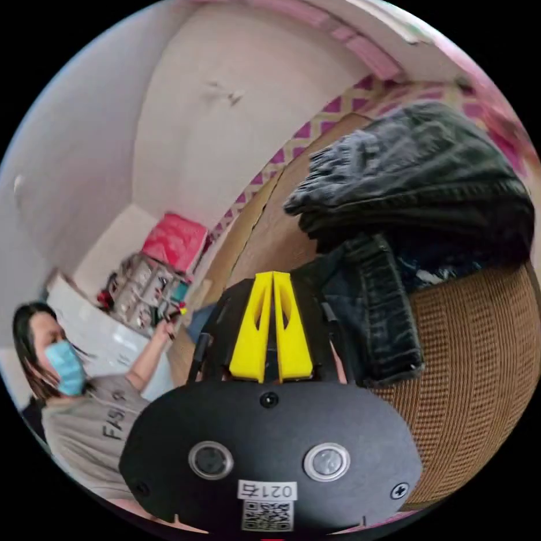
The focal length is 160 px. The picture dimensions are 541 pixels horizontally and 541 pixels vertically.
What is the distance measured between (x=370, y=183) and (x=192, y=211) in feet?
9.967

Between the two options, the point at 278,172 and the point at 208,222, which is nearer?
the point at 278,172

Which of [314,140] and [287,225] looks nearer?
[287,225]

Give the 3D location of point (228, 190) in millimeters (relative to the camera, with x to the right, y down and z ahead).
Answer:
(-609, -1140, 2166)

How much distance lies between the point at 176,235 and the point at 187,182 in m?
0.977

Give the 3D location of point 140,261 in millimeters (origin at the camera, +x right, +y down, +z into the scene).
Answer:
(-2390, -175, 2484)

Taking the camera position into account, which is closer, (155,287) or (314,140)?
(314,140)

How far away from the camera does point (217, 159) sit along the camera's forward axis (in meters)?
1.809

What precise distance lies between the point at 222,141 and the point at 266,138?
1.861 feet

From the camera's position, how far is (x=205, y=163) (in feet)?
6.164

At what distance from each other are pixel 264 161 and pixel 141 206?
2.956 m

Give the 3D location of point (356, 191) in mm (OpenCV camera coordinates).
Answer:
(115, -107, 189)

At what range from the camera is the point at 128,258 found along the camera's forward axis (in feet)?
7.545

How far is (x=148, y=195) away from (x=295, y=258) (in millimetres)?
3486

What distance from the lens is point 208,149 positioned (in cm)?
171.1

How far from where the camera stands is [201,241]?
2838 mm

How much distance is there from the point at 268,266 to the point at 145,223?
3.578 metres

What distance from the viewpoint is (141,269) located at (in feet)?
8.150

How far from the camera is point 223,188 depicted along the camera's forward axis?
7.069 ft

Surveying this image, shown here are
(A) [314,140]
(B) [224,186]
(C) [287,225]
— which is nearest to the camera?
(C) [287,225]

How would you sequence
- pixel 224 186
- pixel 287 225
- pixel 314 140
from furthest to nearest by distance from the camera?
pixel 224 186
pixel 314 140
pixel 287 225

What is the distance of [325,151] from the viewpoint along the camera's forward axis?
1.066 feet

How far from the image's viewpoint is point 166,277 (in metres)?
2.705
